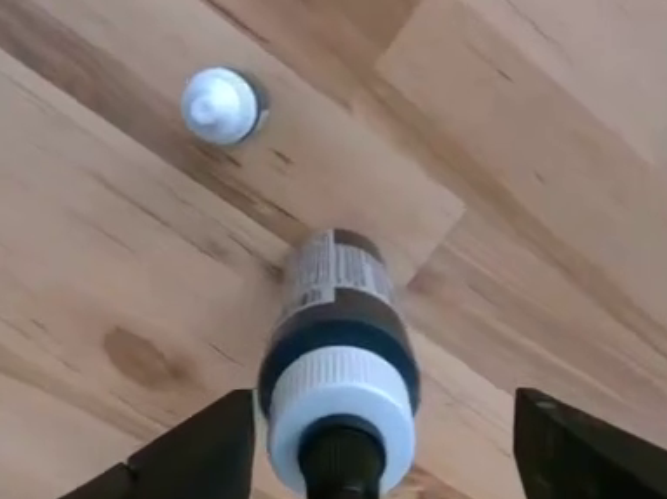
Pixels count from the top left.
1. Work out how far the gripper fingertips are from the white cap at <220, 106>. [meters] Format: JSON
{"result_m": 0.077}
